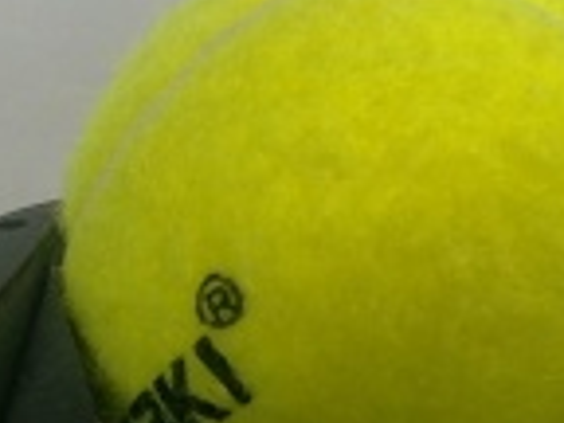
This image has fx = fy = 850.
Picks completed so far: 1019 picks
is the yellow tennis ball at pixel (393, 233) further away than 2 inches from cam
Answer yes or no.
yes
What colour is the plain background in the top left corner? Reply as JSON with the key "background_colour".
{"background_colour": "grey"}
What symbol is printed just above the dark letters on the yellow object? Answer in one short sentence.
It is a registered trademark symbol, an R inside a circle.
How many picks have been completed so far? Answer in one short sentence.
1019 picks have been completed so far.
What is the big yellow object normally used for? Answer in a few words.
Playing tennis
